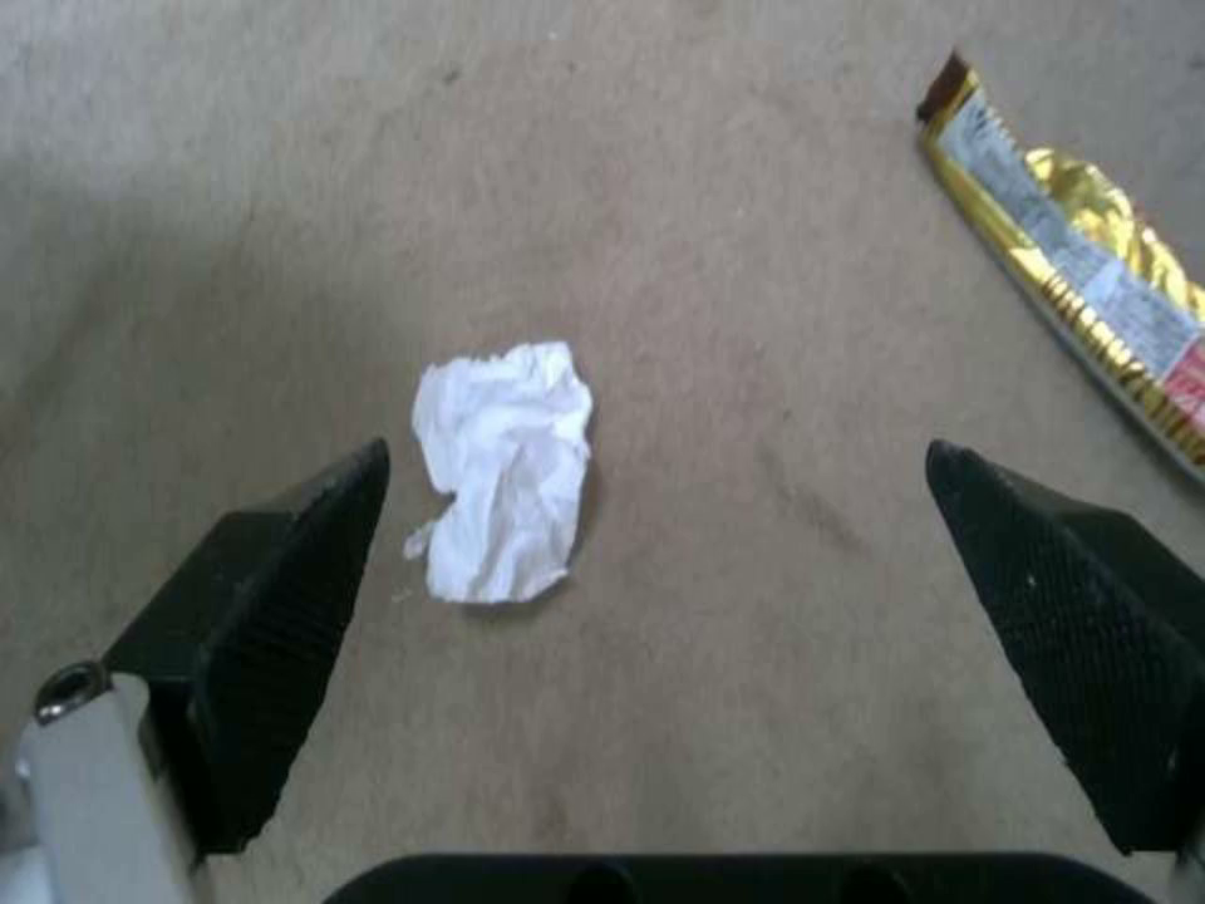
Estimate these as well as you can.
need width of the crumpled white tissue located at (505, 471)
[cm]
8 cm.

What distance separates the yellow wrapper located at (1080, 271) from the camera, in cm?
30 cm.

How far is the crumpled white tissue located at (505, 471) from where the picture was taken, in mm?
264 mm.

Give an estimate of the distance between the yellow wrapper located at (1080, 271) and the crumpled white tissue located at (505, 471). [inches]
11 in.

